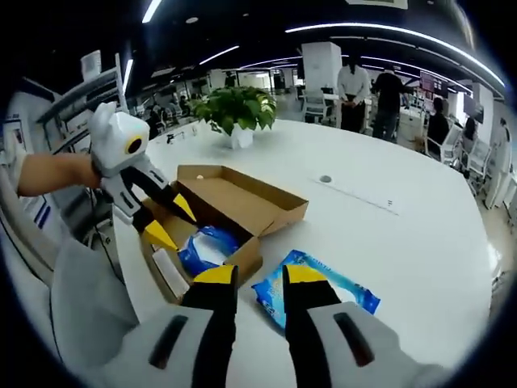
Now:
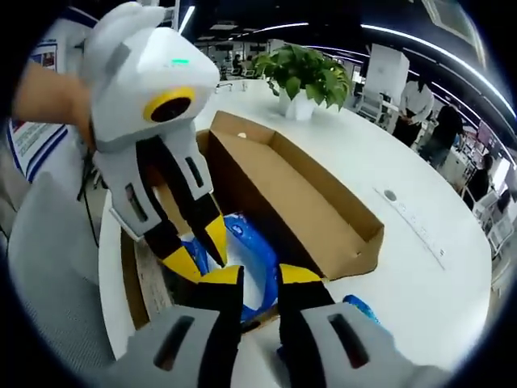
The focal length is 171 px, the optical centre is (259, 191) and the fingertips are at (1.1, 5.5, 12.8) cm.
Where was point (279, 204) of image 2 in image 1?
[231, 212]
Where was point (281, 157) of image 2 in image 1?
[231, 183]
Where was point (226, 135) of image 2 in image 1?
[189, 180]
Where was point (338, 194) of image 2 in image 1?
[274, 194]
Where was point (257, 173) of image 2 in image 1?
[213, 198]
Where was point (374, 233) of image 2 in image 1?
[297, 205]
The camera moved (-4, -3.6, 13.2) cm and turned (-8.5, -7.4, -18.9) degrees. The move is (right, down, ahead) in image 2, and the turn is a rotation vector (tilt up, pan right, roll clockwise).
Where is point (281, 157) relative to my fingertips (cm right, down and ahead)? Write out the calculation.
In image 1: (231, 183)
Lens distortion: small
Without the rotation = (231, 183) rotated by (8.5, 7.4, 18.9) degrees = (261, 153)
Shift in x = 261 - 281 = -20 px
Pixels from centre = 261 - 259 = 2 px
Depth = (focal length × move right - pixels from centre × move ahead) / shift = (171 × (-4) - 2 × 13.2) / (-20) = (-684 - 26.4) / (-20) = -710.4 / (-20) = 35.5 cm
Right of the camera ≈ 4.8 cm
Down from the camera ≈ -7.3 cm
Offset = (right, down, depth) - fingertips = (4.8, -7.3, 35.5) - (1.1, 5.5, 12.8) = (3.7, -12.8, 22.7) cm
Would closing now pinch that exact spot? no
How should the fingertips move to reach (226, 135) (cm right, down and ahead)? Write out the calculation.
In image 1: (189, 180)
Lens distortion: small
Without the rotation = (189, 180) rotated by (8.5, 7.4, 18.9) degrees = (223, 137)
Shift in x = 223 - 226 = -3 px, too small to triangulate
Depth by eye ≈ 30.3 cm
Right of the camera ≈ -6.1 cm
Down from the camera ≈ -10.5 cm
Offset = (right, down, depth) - fingertips = (-6.1, -10.5, 30.3) - (1.1, 5.5, 12.8) = (-7.2, -16.0, 17.5) cm
Would closing now pinch that exact spot? no
